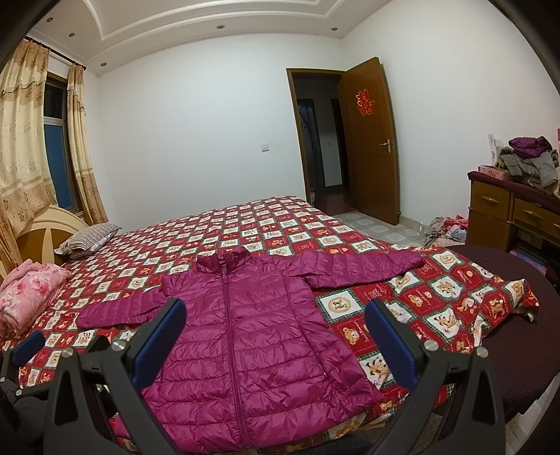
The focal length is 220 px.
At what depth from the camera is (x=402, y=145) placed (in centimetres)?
189.1

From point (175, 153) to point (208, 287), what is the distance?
6.930ft

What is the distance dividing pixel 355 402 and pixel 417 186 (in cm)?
230.2

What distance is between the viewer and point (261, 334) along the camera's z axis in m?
0.404

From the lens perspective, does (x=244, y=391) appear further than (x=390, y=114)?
No

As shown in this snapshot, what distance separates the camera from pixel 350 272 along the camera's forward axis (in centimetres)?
55.2

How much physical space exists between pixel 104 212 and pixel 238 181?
159.3cm

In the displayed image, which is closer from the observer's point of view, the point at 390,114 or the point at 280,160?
the point at 390,114

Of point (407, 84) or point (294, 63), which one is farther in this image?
point (294, 63)

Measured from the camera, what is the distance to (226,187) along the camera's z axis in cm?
243.0

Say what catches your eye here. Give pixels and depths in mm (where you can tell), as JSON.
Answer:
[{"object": "open door", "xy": [371, 140], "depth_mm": 2244}, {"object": "magenta quilted puffer jacket", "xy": [245, 336], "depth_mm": 402}, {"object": "wooden dresser", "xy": [508, 217]}, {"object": "red checked bedspread", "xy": [437, 289], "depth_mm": 397}]

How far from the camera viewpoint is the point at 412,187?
194.3cm

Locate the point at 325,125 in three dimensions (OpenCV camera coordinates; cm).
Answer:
(108.2, -237.9, 398.7)

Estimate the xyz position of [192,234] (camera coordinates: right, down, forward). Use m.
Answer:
(-0.455, -0.024, 1.141)

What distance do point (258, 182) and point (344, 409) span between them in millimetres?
2473

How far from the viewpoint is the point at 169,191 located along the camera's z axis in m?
2.248

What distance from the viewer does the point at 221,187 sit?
7.910ft

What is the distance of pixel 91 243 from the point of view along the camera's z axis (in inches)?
45.86
